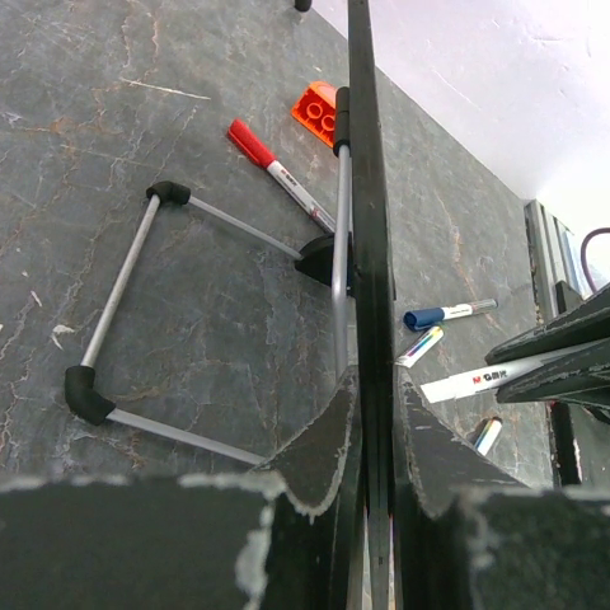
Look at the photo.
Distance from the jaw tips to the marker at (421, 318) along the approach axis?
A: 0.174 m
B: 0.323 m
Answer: A
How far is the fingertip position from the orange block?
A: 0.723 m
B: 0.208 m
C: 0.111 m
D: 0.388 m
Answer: D
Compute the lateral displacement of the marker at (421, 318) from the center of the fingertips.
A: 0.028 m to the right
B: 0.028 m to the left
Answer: A
